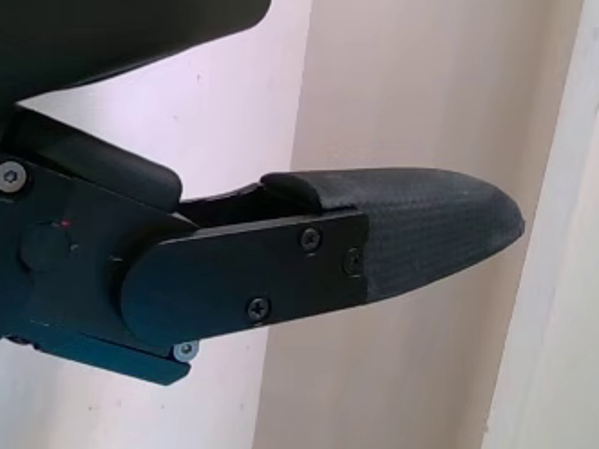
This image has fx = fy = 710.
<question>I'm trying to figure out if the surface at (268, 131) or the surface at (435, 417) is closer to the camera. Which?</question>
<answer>surface at (268, 131)</answer>
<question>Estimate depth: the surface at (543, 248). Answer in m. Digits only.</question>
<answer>0.514</answer>
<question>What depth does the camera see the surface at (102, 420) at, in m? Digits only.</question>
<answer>0.325</answer>
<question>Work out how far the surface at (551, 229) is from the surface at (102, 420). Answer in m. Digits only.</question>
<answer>0.332</answer>
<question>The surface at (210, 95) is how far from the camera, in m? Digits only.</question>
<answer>0.393</answer>
